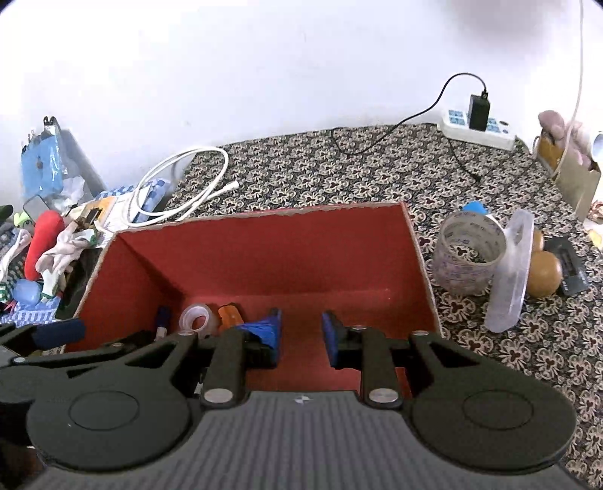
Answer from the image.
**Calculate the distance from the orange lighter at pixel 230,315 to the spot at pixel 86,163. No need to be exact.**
73 cm.

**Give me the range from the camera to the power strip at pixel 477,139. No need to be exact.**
46 cm.

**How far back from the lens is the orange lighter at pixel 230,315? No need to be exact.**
30 cm.

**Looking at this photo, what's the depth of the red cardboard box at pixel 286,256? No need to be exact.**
28 cm.

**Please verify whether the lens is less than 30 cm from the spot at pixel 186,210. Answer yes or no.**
No.

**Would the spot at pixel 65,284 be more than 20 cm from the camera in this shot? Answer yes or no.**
Yes.

